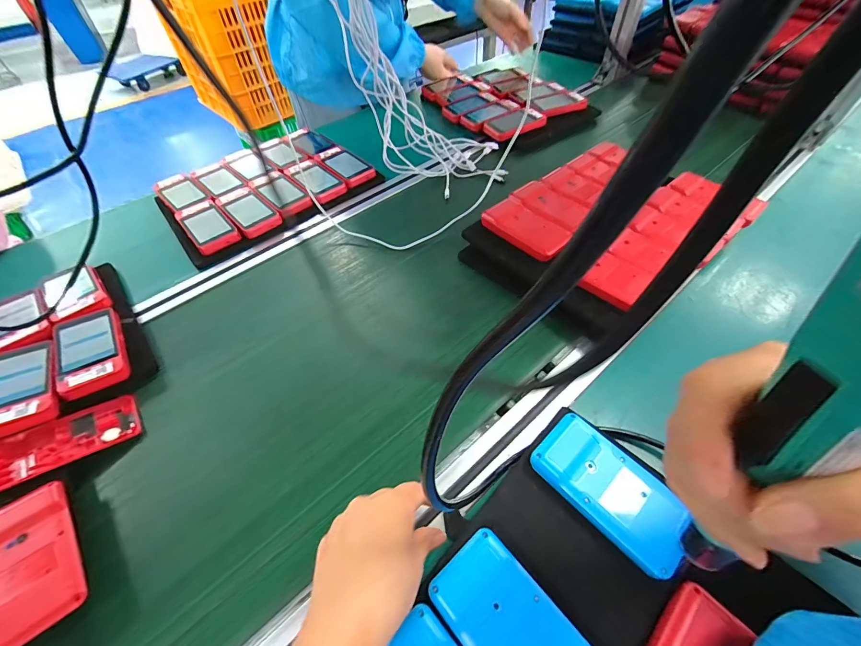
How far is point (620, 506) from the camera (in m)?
0.29
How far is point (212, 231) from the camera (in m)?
0.57
